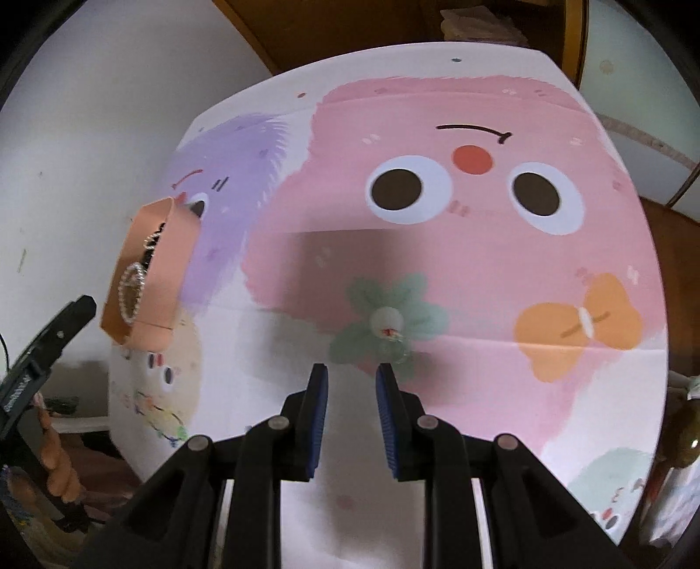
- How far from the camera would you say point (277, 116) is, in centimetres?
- 28.1cm
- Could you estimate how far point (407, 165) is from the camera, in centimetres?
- 19.7cm
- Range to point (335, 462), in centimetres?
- 15.9cm
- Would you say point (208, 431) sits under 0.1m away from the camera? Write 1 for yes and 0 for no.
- 0
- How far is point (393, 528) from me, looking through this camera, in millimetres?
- 132mm
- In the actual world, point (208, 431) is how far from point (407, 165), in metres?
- 0.291m
